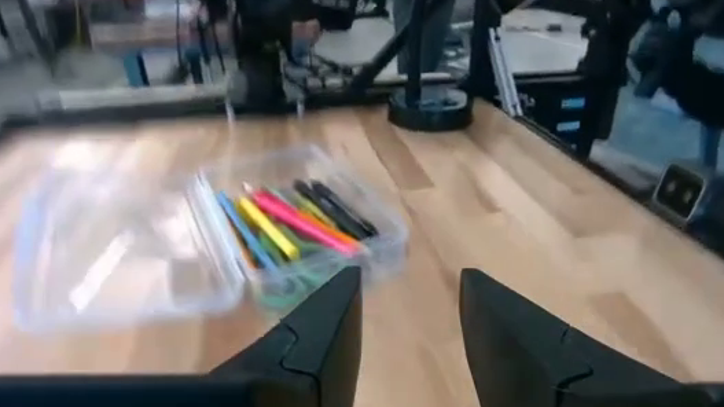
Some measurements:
Verify: TCP axis passes within 5 cm of the pink highlighter at pixel x=280, y=211. True or false?
=> False
Lateral offset, tool tip to the box at pixel x=131, y=259 (cm)? Use a full sentence.
=> Measured sideways from the fingers, the position of the box at pixel x=131, y=259 is 21.7 cm to the left.
how much further does the gripper need to advance to be level with the box at pixel x=131, y=259
[cm] Use a full sentence.
=> To be level with the box at pixel x=131, y=259, the gripper must still advance 23.8 cm.
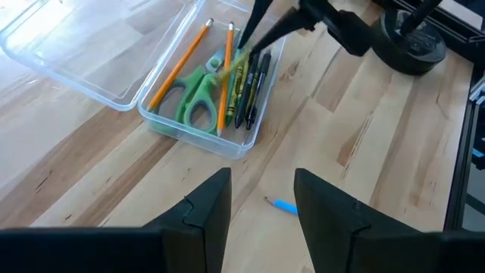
Verify: TCP axis passes within 5 cm of the orange pencil at pixel x=157, y=98. True or false?
=> False
how much further does the gripper need to advance to be level with the orange pencil at pixel x=157, y=98
[cm] Use a full sentence.
=> To be level with the orange pencil at pixel x=157, y=98, the gripper must still advance 16.9 cm.
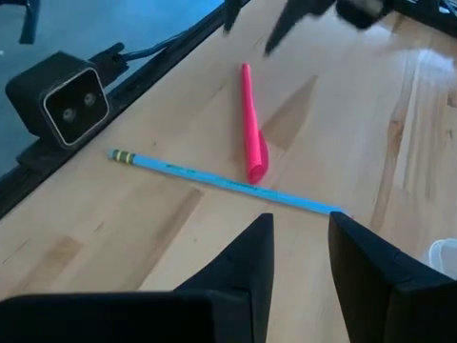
how much further does the gripper need to advance to be level with the pink highlighter at pixel x=257, y=153
[cm] Use a full sentence.
=> To be level with the pink highlighter at pixel x=257, y=153, the gripper must still advance 13.7 cm.
